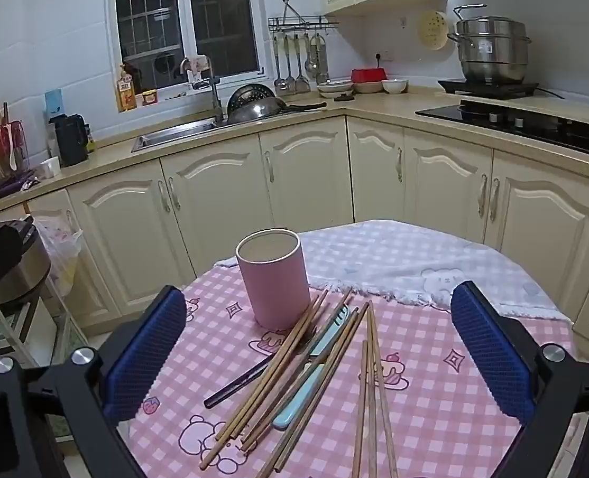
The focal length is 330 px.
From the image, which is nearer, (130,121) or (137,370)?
(137,370)

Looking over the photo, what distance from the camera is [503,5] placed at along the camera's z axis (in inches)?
36.31

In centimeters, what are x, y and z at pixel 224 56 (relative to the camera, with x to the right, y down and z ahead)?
(-43.6, -107.1, 169.8)

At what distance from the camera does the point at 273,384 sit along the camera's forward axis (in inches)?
13.49

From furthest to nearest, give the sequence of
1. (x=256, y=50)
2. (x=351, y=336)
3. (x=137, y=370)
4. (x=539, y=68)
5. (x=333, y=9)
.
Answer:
1. (x=256, y=50)
2. (x=333, y=9)
3. (x=539, y=68)
4. (x=351, y=336)
5. (x=137, y=370)

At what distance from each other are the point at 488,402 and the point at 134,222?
134.5 cm

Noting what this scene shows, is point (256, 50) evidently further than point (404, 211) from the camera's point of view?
Yes

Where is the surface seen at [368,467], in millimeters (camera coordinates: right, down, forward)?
(60, 213, 239)

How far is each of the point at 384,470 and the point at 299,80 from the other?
1.978 meters

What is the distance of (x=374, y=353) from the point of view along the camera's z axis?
0.358 metres

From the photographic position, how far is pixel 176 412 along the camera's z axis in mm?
315

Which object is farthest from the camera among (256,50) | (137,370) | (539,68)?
(256,50)

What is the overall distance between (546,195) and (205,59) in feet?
5.185

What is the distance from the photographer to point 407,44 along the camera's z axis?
155.0 cm

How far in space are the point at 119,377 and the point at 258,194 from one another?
4.581 feet

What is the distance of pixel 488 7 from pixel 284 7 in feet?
3.871

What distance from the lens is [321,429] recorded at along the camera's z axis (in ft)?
0.940

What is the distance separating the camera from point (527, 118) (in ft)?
2.443

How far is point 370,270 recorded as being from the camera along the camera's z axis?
0.496 meters

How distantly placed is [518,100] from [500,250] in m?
0.508

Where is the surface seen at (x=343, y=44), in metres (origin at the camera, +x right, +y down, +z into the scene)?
(0.308, -1.255, 1.834)

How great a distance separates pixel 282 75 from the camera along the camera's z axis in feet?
5.869

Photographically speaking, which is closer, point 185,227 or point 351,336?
point 351,336
